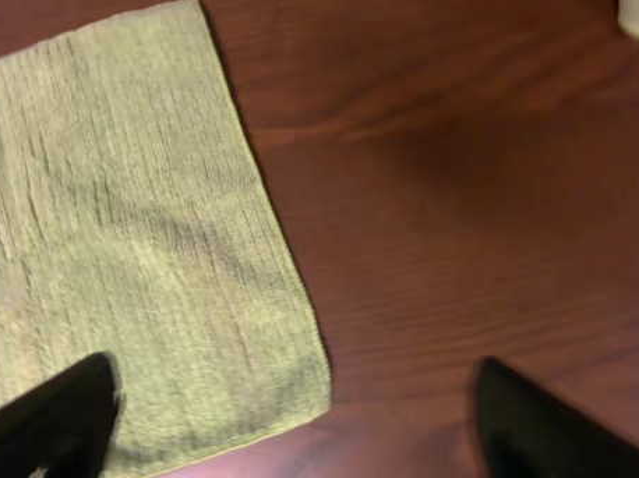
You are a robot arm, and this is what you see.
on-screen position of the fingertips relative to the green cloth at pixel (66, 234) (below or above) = below
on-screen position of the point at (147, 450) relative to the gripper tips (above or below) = below
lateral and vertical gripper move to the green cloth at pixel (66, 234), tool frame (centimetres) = 15.0 to the left, 5.9 down
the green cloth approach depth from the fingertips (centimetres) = 19.7
